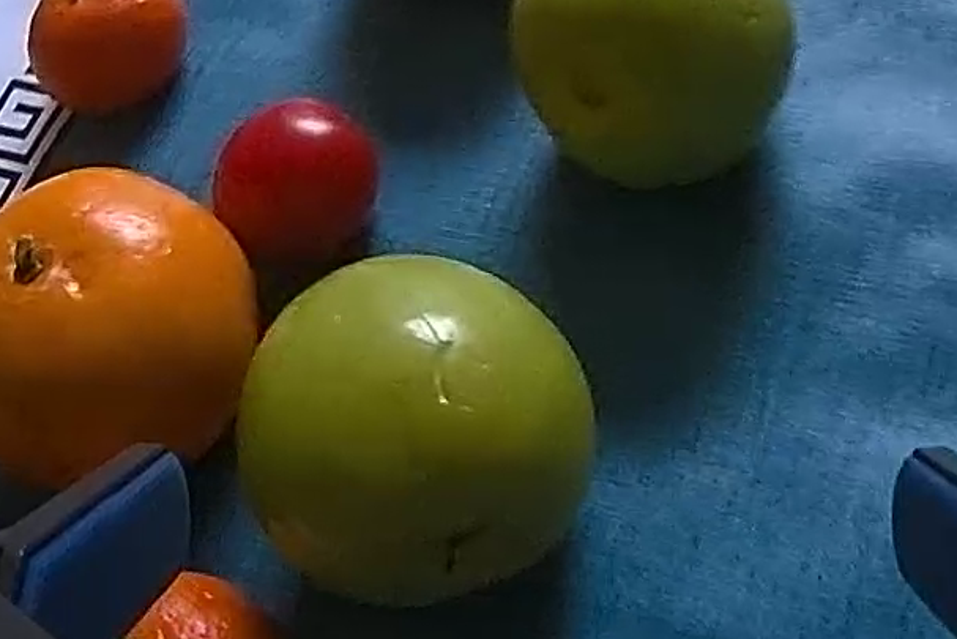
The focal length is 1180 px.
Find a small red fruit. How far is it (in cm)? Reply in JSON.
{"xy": [292, 183], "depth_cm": 22.1}
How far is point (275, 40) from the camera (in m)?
0.277
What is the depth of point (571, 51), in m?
0.207
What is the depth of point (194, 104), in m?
0.269
